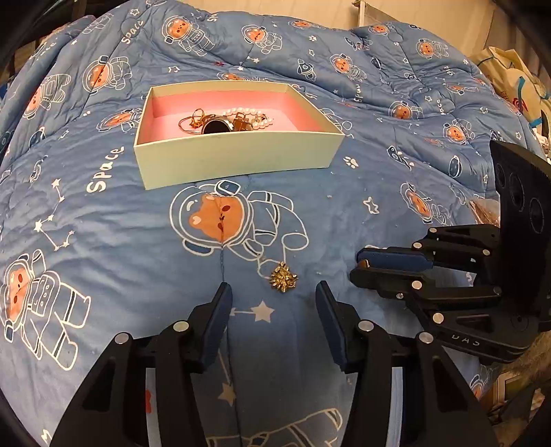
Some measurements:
(1) Along the viewing direction, how far away is the box near <238, 162>? I need it in cm. Format: JSON
Solution: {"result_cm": 17.9}
(2) Calculate the distance from the box near <238, 162> to the watch near <217, 126>. I need it in cm. Format: JSON
Solution: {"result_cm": 4.8}
(3) the spot at pixel <343, 301> further from lens than the watch near <217, 126>
Format: JSON
Solution: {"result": false}
(4) What's the camera depth reading for the spot at pixel <100, 240>? I need it in cm. Format: JSON
Solution: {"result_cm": 11.6}
(5) i need the depth for the bed quilt near <103, 224>
I need it in cm. Format: JSON
Solution: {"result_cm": 12.5}
(6) Tell me how far into the scene the spot at pixel <362, 207> sits, measured from the camera. I need it in cm. Format: JSON
Solution: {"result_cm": 19.9}
